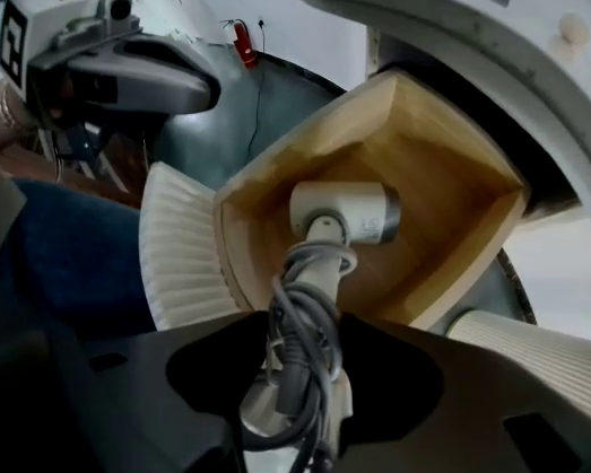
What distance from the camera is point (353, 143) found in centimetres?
23.0

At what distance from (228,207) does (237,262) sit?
0.209 ft

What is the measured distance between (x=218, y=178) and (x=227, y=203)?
107.4 centimetres

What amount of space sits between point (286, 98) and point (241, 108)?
0.38 meters

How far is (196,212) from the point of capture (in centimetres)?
15.5

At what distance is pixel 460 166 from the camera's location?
16.3cm

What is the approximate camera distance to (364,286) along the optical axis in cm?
21.8

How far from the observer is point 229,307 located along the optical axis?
151 mm

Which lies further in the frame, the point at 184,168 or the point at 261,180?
the point at 184,168

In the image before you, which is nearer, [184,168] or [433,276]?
[433,276]

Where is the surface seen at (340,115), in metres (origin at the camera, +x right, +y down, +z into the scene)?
(0.051, -0.140, 0.168)

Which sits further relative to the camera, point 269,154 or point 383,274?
point 383,274

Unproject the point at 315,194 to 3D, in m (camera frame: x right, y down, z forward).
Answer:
(0.017, -0.036, 0.144)

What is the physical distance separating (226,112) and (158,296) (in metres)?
1.60

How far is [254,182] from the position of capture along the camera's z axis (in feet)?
0.61

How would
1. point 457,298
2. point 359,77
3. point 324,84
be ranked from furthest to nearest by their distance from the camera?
point 324,84
point 359,77
point 457,298

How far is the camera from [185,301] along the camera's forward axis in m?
0.12

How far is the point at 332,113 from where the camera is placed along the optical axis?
0.522 feet

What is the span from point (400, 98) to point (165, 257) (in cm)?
32.5

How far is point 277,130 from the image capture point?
1029 millimetres

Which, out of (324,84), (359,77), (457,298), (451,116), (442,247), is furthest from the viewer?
(324,84)

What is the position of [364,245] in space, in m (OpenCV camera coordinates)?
(0.096, 0.013, 0.228)
